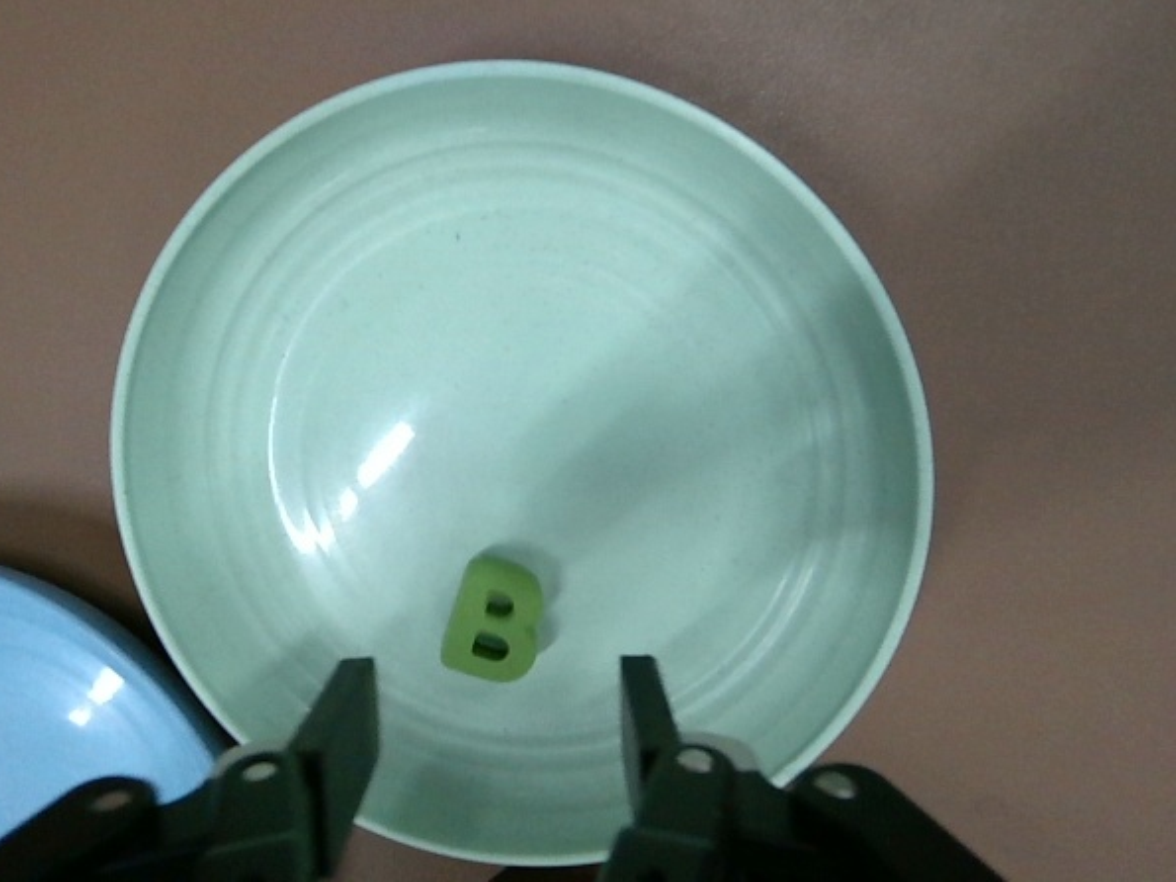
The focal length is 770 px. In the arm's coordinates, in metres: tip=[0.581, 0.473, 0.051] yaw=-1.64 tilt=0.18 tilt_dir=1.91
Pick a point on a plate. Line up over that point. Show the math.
Plate: at (514, 313)
Spot straight below the gripper: (529, 610)
Error right in the picture ≈ -0.004 m
Error up in the picture ≈ 0.078 m
Picture right, in the arm's axes = (cos(yaw), sin(yaw)) = (cos(-1.64), sin(-1.64)) = (-0.069, -0.998)
Picture up, in the arm's axes = (-sin(yaw), cos(yaw)) = (0.998, -0.069)
Move = error right · picture right + error up · picture up = -0.004 · (-0.069, -0.998) + 0.078 · (0.998, -0.069) = (0.078, -0.001) m
New position = tip + move = (0.581, 0.473) + (0.078, -0.001) = (0.659, 0.472) m
Length of the move = √(0.078² + (-0.001)²) = 0.078 m
Lined up before the move (within 0.02 m)? 0.078 ≥ 0.02, so no
